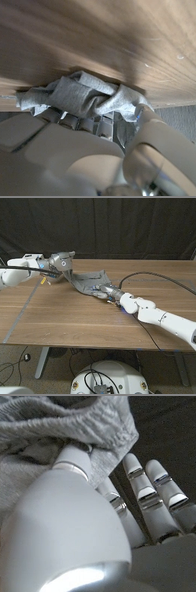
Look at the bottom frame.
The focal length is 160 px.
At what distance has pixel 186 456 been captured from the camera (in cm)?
45.5

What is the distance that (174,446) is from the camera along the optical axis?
1.442ft

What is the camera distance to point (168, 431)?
0.414 m

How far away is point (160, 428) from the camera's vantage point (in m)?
0.413

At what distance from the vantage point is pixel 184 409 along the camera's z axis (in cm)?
37.5

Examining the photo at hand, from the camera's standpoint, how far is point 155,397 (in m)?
0.367

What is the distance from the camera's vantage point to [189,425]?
0.396 m

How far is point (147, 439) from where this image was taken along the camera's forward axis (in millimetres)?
438

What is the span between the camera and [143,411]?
0.392 metres
